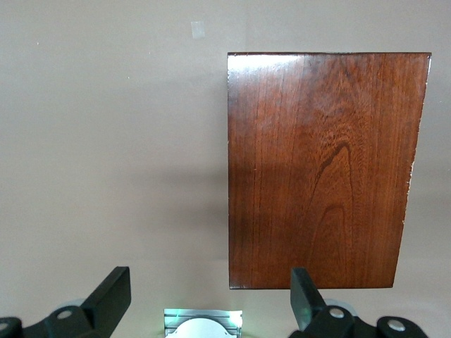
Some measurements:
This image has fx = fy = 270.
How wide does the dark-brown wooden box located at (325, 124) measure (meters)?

0.252 m

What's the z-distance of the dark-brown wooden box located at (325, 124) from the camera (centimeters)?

36.1 cm

